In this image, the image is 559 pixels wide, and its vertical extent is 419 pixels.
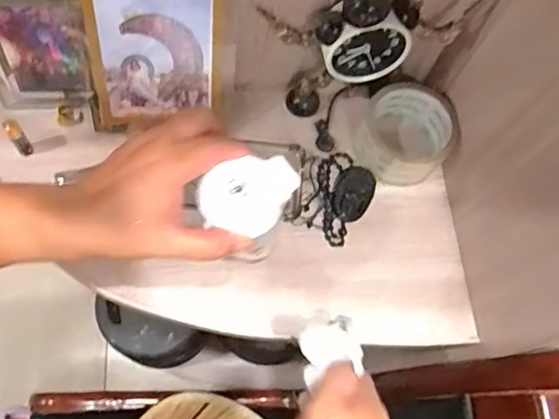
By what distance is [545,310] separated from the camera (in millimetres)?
391

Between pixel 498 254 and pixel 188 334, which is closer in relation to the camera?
pixel 498 254

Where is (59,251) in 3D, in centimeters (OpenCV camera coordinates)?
(-14.1, 2.7, 32.3)

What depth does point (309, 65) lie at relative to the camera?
542 mm

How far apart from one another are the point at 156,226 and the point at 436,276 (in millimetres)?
290

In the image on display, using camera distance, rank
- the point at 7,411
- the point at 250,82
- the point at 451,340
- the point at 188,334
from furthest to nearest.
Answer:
the point at 7,411 → the point at 188,334 → the point at 250,82 → the point at 451,340

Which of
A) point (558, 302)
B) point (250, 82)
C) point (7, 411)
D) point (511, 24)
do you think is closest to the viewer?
point (558, 302)

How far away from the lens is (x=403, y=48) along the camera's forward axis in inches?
19.14

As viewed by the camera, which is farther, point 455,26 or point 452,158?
point 452,158

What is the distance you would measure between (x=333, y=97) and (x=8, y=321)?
3.447 feet

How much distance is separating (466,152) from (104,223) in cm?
34.2

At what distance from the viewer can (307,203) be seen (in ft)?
1.70

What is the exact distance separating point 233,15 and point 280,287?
254 millimetres

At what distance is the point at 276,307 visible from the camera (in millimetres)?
475

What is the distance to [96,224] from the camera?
0.32 meters

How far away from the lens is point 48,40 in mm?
453

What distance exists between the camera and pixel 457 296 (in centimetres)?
49.7

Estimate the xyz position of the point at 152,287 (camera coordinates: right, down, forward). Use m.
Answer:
(-0.116, 0.071, 0.466)

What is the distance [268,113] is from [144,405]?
477 millimetres

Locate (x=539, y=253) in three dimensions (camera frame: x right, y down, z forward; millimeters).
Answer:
(185, 32, 395)

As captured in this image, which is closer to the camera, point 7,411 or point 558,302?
point 558,302

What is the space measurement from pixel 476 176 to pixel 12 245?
1.283 feet

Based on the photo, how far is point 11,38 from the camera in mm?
449
